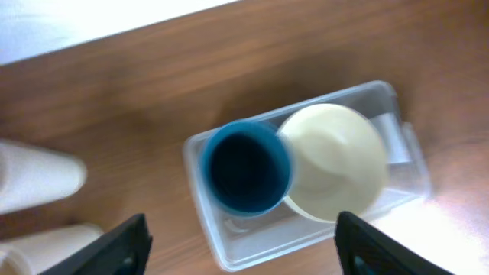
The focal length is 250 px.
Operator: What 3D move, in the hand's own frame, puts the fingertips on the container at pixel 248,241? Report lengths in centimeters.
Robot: Right 0.6 cm; down 26.6 cm; forward 22.7 cm
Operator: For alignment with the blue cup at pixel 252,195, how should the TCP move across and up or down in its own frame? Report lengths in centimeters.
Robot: Right 0.9 cm; down 11.1 cm
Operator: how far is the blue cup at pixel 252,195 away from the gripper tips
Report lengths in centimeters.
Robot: Around 19.1 cm
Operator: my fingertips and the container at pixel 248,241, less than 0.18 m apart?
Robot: No
